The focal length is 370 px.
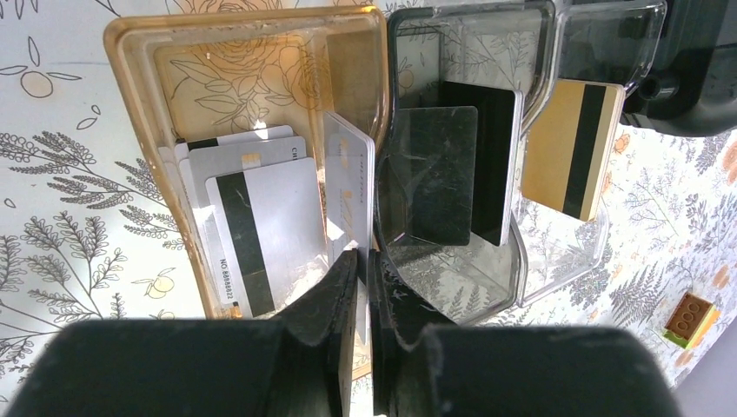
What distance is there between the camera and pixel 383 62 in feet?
0.411

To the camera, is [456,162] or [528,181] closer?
[456,162]

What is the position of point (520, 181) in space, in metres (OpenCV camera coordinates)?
(0.112, -0.024, 0.279)

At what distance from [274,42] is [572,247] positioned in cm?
31.9

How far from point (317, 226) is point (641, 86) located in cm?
19.2

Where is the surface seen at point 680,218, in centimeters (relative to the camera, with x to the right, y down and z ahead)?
(37.1, 0.7, 44.2)

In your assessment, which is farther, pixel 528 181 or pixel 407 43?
pixel 528 181

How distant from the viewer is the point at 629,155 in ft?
1.109

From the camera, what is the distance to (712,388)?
72.5cm

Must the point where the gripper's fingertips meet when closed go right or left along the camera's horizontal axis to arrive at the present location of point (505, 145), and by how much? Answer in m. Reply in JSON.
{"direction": "right", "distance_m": 0.069}

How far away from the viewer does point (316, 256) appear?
214 mm

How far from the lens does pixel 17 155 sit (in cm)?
14.2

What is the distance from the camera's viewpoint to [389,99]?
0.132 metres

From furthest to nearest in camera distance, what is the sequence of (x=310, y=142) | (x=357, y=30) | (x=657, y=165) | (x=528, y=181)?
1. (x=657, y=165)
2. (x=528, y=181)
3. (x=310, y=142)
4. (x=357, y=30)

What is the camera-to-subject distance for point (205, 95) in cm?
16.3

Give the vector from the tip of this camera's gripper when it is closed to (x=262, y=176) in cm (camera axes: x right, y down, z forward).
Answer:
(-5.1, -3.6, 3.3)

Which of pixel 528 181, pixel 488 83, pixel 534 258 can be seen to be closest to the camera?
pixel 488 83

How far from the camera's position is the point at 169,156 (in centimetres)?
16.5

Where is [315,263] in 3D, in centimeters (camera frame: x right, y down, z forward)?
(-3.1, 2.9, 21.6)

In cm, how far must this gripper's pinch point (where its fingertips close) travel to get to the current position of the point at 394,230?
8.9

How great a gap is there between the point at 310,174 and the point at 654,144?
1.123ft

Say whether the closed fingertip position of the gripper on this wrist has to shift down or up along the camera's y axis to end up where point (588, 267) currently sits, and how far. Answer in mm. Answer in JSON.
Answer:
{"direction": "down", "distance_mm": 37}

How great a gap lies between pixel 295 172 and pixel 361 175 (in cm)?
7.3

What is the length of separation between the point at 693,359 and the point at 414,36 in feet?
2.880

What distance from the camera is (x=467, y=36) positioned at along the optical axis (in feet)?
0.693

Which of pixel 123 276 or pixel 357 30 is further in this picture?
pixel 123 276

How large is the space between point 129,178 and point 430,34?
16.5 centimetres
